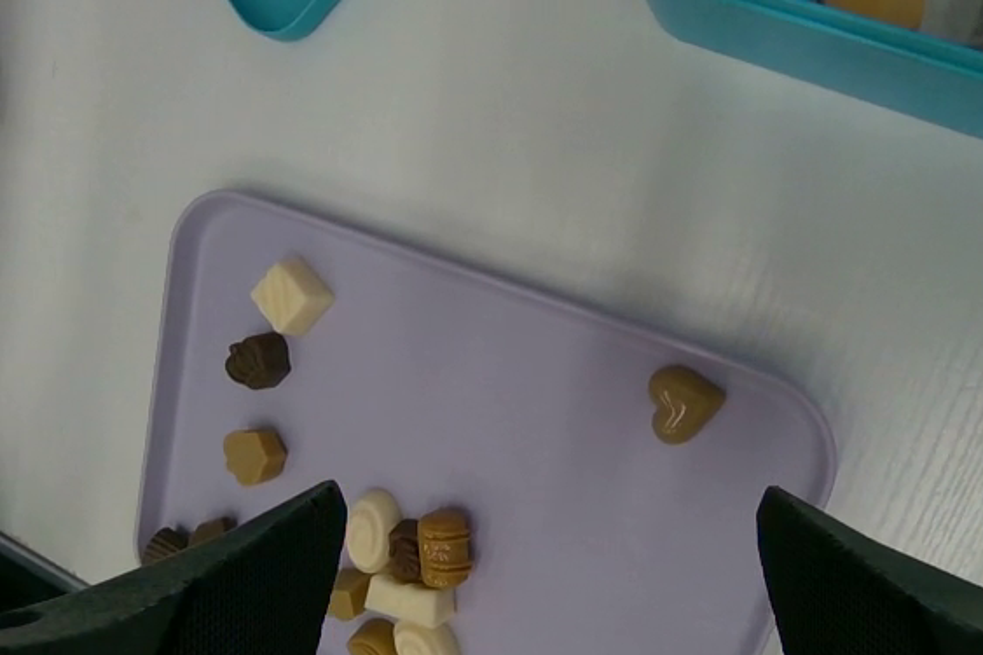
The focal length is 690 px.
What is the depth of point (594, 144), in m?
0.26
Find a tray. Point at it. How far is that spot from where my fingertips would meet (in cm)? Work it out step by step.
Where the fingertips would meet: at (548, 501), depth ≈ 14.9 cm
Tray: at (447, 383), depth ≈ 29.2 cm
Ahead = object depth − fingertip depth = 29.2 − 14.9 = 14.3 cm
Right of the fingertips ≈ -4.6 cm
Down from the fingertips ≈ -3.3 cm
Total distance = √(ahead² + right² + down²) = √(14.3² + (-4.6)² + (-3.3)²) = 15.4 cm
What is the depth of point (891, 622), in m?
0.09
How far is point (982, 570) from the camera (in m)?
0.24
